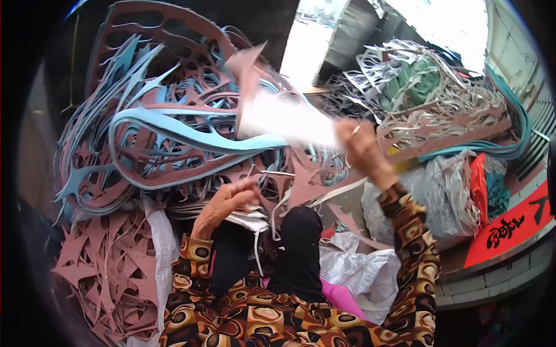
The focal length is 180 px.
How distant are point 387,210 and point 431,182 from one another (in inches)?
20.88

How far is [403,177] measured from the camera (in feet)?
2.799

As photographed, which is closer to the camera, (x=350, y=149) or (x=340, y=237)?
(x=350, y=149)

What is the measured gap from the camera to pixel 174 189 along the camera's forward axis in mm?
445

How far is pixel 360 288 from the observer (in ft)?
1.230

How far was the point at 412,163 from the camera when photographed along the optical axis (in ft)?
3.466

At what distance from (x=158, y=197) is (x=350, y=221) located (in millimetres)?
714

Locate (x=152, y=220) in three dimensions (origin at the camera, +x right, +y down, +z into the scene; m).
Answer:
(-0.353, 0.112, 0.345)

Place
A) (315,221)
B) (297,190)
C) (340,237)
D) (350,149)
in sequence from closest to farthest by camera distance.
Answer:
(350,149) < (315,221) < (297,190) < (340,237)

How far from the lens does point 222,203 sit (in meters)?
0.293

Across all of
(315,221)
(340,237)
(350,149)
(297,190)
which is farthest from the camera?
(340,237)

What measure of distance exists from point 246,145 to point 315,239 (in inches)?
13.20

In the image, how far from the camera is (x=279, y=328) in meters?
0.182

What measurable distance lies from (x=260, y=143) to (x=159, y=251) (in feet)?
1.418

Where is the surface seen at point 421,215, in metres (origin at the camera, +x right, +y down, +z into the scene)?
(0.248, 0.074, 0.266)

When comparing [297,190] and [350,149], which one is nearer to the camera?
[350,149]

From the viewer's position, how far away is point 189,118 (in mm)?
577

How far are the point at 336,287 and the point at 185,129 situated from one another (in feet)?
1.799

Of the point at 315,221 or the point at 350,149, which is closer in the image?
the point at 350,149

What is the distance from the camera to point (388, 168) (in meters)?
0.312

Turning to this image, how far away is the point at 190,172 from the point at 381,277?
0.686m

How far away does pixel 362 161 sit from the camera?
0.296 metres

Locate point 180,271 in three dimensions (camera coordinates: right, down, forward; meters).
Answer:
(-0.217, 0.187, 0.267)
